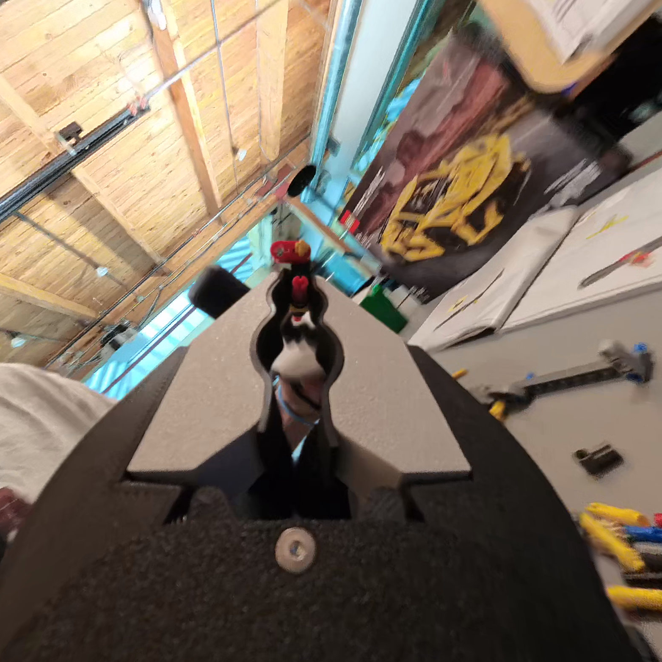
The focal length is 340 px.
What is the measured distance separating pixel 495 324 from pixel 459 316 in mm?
133

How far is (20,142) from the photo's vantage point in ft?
7.682

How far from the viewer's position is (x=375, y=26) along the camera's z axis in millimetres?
3899

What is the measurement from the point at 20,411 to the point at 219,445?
417 mm

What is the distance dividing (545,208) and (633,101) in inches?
64.99

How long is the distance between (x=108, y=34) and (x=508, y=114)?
329.4cm

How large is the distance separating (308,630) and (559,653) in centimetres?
3.0

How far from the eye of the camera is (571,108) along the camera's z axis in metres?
0.424

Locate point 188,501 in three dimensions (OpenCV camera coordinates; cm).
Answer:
(-2.6, 3.0, 6.1)

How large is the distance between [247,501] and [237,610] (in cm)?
20.7

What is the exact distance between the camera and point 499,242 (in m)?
0.543

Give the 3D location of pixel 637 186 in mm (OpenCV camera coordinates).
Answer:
(284, -137, 341)

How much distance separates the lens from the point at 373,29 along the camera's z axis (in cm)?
393.0

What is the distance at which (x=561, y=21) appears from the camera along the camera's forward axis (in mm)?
338

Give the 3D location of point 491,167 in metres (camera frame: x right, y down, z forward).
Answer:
(0.215, -0.226, 0.478)

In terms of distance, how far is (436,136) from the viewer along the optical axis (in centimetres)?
49.2

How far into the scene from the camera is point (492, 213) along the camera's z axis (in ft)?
1.700

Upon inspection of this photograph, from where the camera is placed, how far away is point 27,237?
299.5 cm
